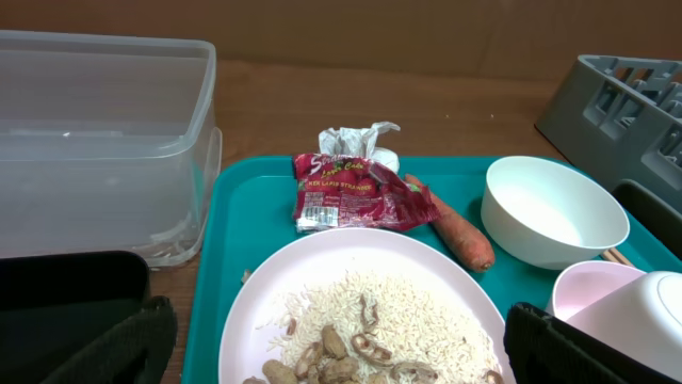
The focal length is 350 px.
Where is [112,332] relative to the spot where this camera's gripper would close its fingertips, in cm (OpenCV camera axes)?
(-4.7, -0.5, -2.5)

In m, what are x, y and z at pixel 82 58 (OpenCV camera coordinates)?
(-0.244, -0.126, 0.321)

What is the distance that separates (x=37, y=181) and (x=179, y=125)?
0.194 meters

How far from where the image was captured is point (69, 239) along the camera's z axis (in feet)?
0.790

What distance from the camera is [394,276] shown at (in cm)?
26.7

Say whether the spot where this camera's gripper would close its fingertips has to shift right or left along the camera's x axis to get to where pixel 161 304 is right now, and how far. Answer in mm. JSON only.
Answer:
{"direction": "left", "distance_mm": 46}

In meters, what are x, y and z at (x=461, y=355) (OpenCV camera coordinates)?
(0.079, 0.107, 0.226)

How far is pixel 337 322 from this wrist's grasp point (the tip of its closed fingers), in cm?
14.8

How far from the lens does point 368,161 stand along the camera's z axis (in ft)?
0.985

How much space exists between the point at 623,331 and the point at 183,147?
10.85 inches

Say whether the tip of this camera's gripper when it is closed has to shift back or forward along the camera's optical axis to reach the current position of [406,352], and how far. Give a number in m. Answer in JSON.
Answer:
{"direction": "forward", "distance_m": 0.127}

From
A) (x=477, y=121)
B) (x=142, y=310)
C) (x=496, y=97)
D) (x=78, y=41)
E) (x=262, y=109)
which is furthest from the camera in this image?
(x=496, y=97)

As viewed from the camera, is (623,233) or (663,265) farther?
(663,265)

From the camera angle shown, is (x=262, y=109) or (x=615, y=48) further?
(x=615, y=48)

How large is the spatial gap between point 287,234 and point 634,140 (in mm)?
381

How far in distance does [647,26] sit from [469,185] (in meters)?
0.534

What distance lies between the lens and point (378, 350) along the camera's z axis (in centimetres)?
22.0

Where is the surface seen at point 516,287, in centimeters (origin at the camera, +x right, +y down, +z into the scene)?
(14.4, 7.9, 28.6)

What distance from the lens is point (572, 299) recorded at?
0.827 feet

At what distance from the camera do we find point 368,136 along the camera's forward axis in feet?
1.046

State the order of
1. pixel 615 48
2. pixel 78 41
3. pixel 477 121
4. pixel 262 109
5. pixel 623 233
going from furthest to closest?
1. pixel 615 48
2. pixel 477 121
3. pixel 262 109
4. pixel 78 41
5. pixel 623 233

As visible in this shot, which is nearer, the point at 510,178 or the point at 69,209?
the point at 69,209

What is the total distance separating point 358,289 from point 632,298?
16.4 cm

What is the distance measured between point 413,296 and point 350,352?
0.215 ft

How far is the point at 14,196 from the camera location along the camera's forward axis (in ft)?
0.691

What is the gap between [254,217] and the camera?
310mm

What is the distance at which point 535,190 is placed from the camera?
350mm
